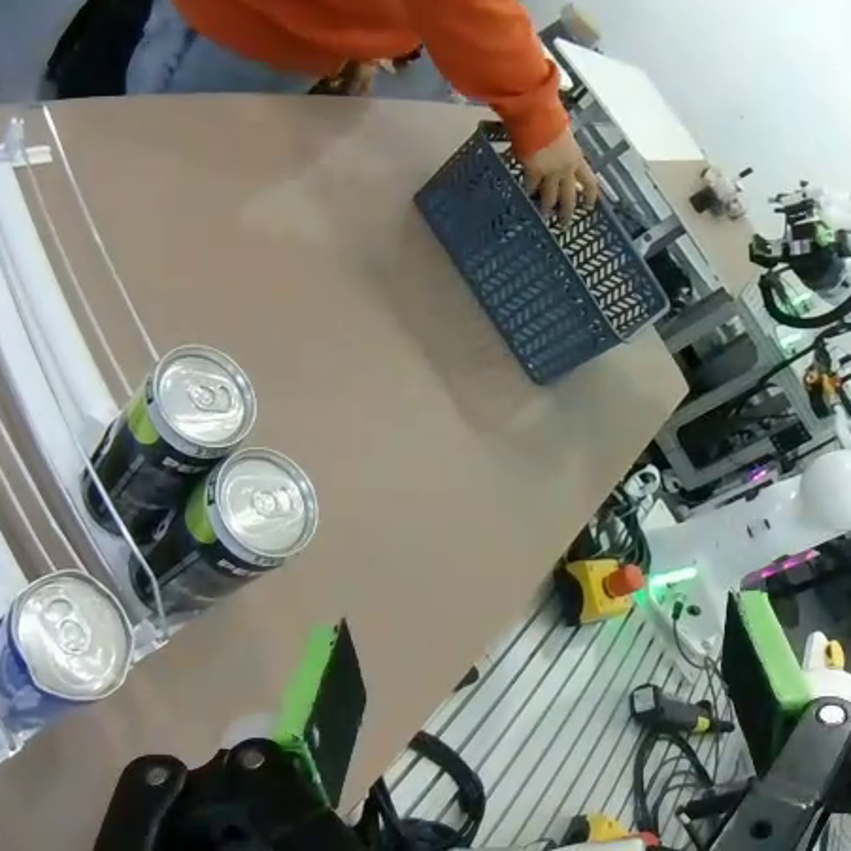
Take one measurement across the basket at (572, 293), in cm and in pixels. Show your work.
Actual span ≈ 28.7 cm
Opposite edges: (467, 140), (606, 349)
Apparent span = √((606 − 467)² + (349 − 140)²) = 251 px
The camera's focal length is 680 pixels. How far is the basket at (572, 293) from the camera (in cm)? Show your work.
Distance = focal length × actual span / apparent span = 680 × 28.7 / 251 = 77.8 cm
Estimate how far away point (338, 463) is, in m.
0.534
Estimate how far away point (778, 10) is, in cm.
339.7
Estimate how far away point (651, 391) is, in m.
1.056
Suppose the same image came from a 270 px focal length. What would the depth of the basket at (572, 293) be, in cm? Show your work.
Distance = focal length × actual span / apparent span = 270 × 28.7 / 251 = 30.9 cm
